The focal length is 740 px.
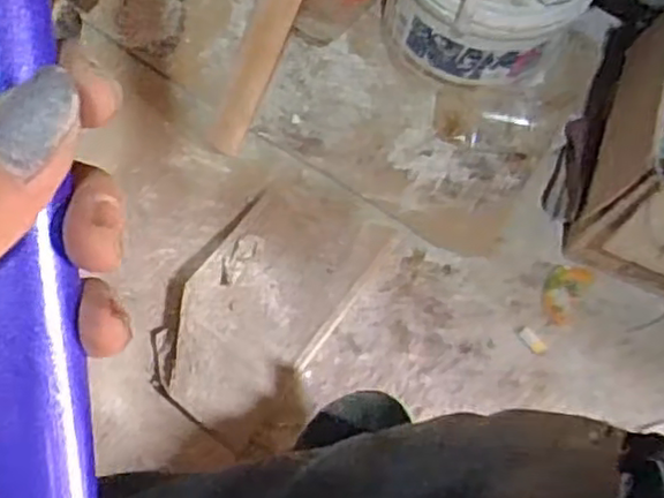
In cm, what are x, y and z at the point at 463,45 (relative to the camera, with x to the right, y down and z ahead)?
(12.0, -19.0, 69.2)

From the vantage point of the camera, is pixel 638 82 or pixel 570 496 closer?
pixel 570 496

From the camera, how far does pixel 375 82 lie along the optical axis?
0.77 meters

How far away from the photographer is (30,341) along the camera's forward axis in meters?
0.14

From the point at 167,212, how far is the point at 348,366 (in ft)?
0.73

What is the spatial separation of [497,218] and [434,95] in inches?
5.80

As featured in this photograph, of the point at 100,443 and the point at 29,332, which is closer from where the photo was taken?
the point at 29,332

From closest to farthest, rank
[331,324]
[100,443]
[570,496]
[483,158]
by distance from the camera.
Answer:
[570,496], [100,443], [331,324], [483,158]

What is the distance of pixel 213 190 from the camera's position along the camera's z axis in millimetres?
710

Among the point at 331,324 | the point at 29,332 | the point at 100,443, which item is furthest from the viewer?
the point at 331,324

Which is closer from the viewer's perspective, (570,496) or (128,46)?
(570,496)

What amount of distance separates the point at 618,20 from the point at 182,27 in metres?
0.48

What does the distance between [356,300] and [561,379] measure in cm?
19.0

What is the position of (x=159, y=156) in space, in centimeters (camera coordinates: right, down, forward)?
(-17.3, -9.3, 71.9)

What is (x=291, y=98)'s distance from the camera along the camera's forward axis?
751 millimetres

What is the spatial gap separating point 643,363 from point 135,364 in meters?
0.45

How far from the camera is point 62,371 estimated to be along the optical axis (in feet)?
0.46

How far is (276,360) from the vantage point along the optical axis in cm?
65.7

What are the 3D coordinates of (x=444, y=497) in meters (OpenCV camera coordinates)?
(0.048, 0.109, 0.353)

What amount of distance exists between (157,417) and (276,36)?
0.34 meters

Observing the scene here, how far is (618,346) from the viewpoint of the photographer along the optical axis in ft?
2.36

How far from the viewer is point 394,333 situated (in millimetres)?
690

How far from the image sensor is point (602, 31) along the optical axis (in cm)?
84.2
